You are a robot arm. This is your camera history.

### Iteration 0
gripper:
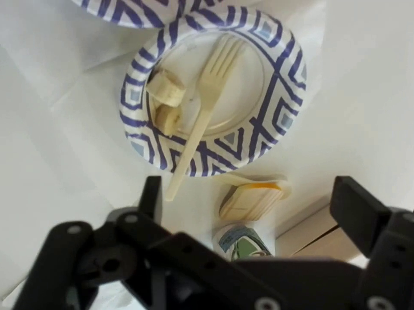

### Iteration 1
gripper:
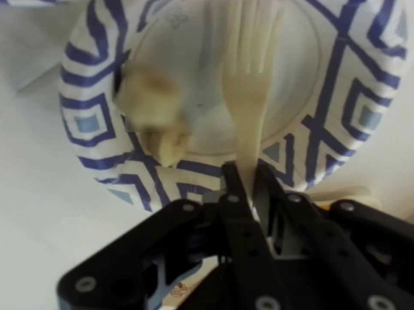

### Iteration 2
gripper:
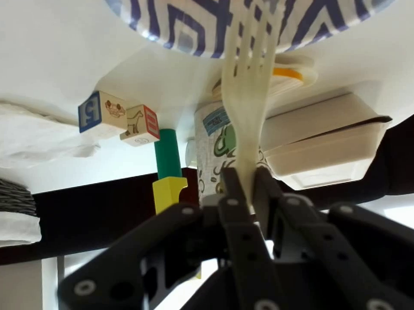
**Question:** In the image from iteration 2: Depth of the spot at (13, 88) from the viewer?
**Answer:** 239 millimetres

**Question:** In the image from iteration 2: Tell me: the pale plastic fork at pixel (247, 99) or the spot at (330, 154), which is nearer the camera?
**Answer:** the pale plastic fork at pixel (247, 99)

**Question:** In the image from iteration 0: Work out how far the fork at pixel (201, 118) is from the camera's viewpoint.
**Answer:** 268 millimetres

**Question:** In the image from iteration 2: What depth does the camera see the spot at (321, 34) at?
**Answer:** 181 millimetres

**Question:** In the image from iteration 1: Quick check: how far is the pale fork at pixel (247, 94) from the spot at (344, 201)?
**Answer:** 66 millimetres

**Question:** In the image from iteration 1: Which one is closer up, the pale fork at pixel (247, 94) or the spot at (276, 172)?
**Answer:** the pale fork at pixel (247, 94)

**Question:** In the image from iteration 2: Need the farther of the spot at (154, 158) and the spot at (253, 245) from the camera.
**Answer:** the spot at (154, 158)

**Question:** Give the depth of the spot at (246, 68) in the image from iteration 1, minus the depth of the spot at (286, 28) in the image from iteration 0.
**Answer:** -73 millimetres

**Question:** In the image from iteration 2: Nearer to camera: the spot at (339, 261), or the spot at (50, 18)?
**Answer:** the spot at (339, 261)

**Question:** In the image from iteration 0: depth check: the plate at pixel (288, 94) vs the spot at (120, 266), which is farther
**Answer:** the plate at pixel (288, 94)

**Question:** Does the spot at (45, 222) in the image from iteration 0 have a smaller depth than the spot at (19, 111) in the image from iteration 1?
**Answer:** nope

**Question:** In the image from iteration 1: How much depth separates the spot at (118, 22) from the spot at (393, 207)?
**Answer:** 195 millimetres

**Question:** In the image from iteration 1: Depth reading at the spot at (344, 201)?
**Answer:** 127 millimetres

